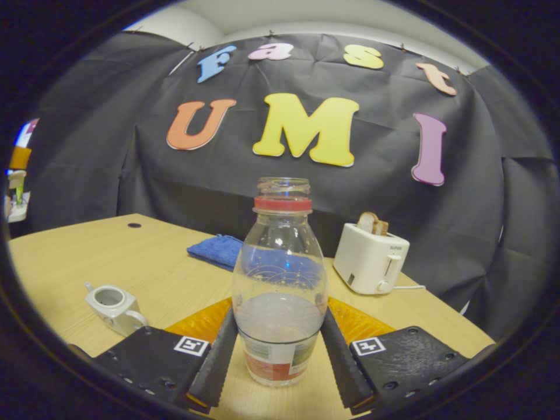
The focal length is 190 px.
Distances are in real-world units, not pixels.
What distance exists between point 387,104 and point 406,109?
0.08 metres

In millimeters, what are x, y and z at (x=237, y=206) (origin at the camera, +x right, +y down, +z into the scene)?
(-153, -16, 691)

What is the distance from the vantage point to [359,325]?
0.09m

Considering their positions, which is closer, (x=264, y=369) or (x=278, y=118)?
(x=264, y=369)

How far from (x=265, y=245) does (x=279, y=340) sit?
0.225ft

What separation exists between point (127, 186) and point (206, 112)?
0.56 m

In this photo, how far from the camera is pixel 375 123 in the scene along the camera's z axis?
0.59m

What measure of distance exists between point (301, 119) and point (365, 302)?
0.69 m

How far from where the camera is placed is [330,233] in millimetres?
656

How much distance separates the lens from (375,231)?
1.505ft

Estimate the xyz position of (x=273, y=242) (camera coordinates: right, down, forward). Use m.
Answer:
(-0.003, 0.020, 0.101)

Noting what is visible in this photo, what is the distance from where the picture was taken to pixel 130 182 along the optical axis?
734 millimetres

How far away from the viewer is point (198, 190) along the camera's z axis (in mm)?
704

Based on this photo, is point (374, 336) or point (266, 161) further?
point (266, 161)

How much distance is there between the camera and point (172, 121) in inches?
28.84

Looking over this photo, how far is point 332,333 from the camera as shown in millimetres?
86

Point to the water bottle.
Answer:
(280,286)

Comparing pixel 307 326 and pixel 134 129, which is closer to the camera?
pixel 307 326
